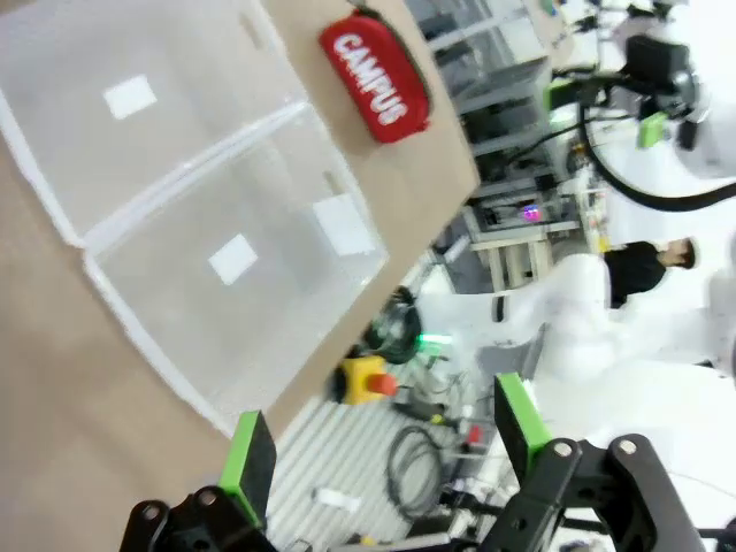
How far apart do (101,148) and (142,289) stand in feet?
0.46

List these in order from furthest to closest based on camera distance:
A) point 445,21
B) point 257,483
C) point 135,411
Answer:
point 445,21, point 135,411, point 257,483

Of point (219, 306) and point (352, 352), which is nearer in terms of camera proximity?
point (219, 306)

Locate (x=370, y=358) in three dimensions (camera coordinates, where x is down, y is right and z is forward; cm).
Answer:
(13.4, 0.3, 72.8)

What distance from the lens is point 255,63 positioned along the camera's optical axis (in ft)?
1.36

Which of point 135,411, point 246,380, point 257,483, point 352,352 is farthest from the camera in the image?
point 352,352

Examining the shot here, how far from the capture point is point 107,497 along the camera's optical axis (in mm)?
301

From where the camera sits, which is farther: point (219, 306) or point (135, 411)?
point (219, 306)

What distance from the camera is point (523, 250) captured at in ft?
9.76

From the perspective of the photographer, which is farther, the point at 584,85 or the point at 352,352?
the point at 352,352

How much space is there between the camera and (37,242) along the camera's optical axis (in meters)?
0.28

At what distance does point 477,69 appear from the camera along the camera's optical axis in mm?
2870

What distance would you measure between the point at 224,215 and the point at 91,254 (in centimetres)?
18.2

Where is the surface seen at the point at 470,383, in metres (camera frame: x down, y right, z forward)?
(0.272, 0.272, 1.076)

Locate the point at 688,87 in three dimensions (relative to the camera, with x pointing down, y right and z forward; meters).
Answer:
(-0.180, 0.296, 0.275)

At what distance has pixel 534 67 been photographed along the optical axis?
2126 millimetres

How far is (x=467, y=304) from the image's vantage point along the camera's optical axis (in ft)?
2.70

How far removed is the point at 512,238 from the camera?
268.6 centimetres

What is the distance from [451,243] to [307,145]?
7.190 feet

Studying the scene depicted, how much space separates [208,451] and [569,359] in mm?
576

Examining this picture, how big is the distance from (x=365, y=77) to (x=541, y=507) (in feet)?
1.99

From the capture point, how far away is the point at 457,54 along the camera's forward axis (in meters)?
2.15

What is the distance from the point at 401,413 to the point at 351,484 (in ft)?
0.63
